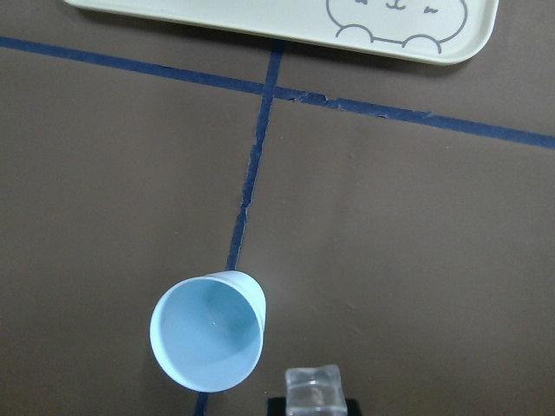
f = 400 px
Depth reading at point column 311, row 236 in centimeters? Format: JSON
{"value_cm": 33.9}
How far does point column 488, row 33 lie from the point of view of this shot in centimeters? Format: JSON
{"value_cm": 30.8}
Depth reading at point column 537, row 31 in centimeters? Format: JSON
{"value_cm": 31.4}
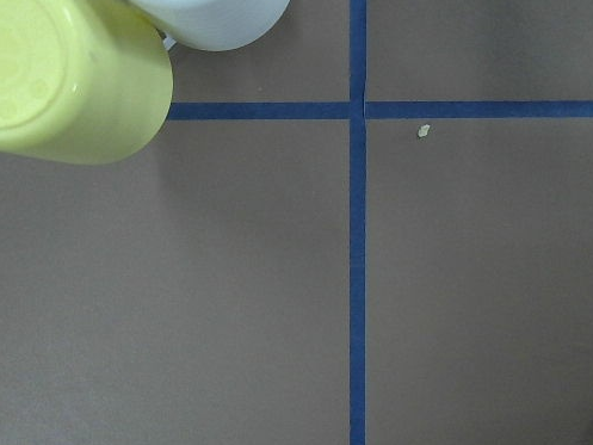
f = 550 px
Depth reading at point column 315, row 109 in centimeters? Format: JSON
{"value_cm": 32.3}
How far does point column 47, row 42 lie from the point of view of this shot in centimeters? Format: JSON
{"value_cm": 16.7}
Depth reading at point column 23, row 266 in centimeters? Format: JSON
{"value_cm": 33.6}
